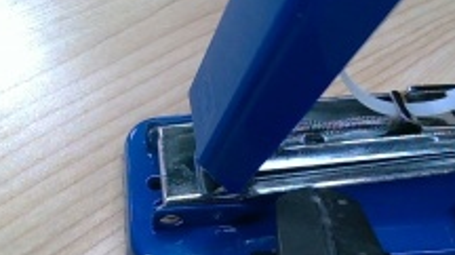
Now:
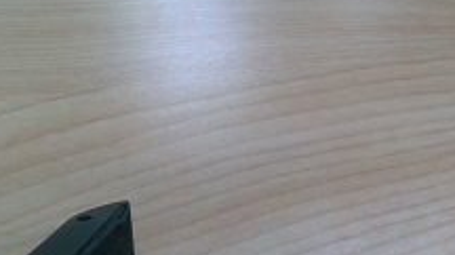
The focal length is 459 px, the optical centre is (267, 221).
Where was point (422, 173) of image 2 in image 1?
out of view
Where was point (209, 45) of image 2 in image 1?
out of view
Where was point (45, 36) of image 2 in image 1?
out of view
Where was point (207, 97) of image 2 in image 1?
out of view
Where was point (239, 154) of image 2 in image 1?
out of view
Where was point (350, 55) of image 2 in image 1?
out of view
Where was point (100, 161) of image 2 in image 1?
out of view
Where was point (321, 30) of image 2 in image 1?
out of view
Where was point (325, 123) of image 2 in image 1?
out of view
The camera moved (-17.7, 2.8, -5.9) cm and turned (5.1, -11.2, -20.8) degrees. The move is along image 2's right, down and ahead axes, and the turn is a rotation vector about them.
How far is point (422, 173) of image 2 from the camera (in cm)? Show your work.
Same point in image 1: out of view, so can't triangulate
Depth by eye ≈ 15.4 cm
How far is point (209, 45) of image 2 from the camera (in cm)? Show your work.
Same point in image 1: out of view, so can't triangulate
Depth by eye ≈ 17.3 cm
